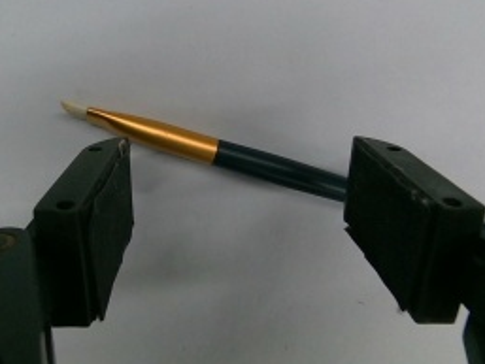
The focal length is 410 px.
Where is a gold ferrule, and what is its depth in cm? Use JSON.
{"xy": [174, 140], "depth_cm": 11.2}
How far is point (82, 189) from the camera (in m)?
0.075
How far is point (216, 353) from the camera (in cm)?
12.5
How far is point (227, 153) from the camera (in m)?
0.114
